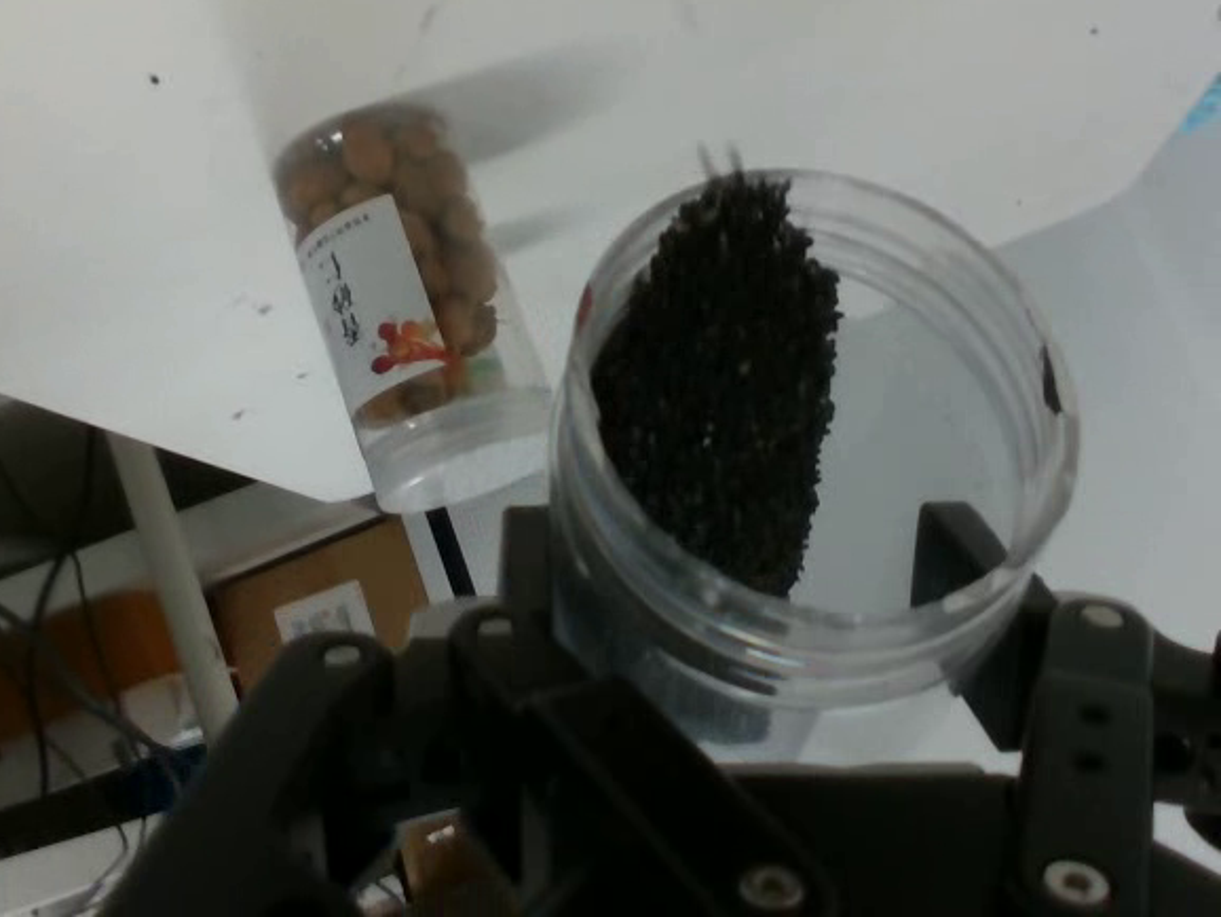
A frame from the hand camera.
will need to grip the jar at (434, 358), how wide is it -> 6 cm.
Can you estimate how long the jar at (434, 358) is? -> 13 cm.
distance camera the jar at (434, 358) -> 39 cm.
